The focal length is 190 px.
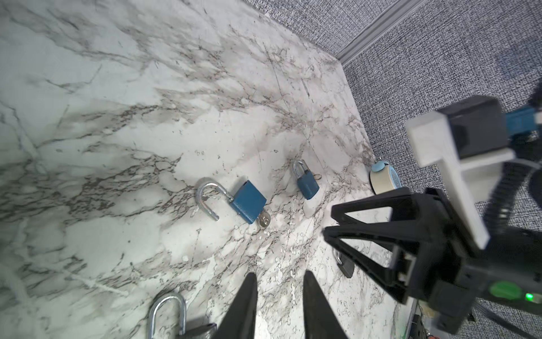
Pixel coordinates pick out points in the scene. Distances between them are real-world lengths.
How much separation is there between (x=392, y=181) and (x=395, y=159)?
0.196 metres

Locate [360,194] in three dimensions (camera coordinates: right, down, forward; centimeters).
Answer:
(19.9, 4.6, 46.4)

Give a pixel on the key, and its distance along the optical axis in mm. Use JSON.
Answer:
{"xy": [265, 220], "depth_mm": 249}

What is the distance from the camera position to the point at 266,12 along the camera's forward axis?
0.434 meters

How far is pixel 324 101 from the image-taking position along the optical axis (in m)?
0.477

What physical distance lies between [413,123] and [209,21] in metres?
0.308

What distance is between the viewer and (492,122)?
0.113m

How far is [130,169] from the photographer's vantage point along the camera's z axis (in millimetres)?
167

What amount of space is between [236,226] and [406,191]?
0.182 meters

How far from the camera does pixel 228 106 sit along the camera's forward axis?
26.3 centimetres

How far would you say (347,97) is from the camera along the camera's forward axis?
0.597 metres

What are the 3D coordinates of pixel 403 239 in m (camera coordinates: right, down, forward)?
(0.093, 0.046, 0.142)

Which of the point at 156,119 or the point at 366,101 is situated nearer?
the point at 156,119

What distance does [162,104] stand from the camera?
0.202 metres

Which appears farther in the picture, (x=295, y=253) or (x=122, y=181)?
(x=295, y=253)

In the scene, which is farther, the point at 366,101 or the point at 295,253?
the point at 366,101

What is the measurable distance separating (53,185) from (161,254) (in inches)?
3.42

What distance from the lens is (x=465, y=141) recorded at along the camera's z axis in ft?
0.396
